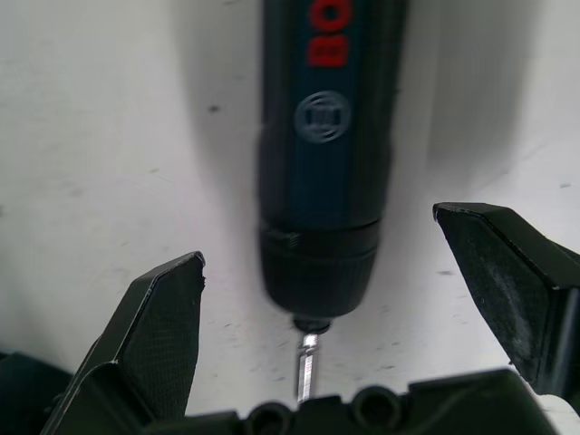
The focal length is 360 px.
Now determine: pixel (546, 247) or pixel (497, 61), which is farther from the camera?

Pixel (497, 61).

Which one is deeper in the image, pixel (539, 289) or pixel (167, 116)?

Pixel (167, 116).

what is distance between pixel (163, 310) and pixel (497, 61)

0.109 metres.

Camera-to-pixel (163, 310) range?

0.080 metres.

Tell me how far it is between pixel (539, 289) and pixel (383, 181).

0.045 metres.

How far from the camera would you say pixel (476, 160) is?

0.110 metres.

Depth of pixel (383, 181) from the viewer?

0.097 metres.

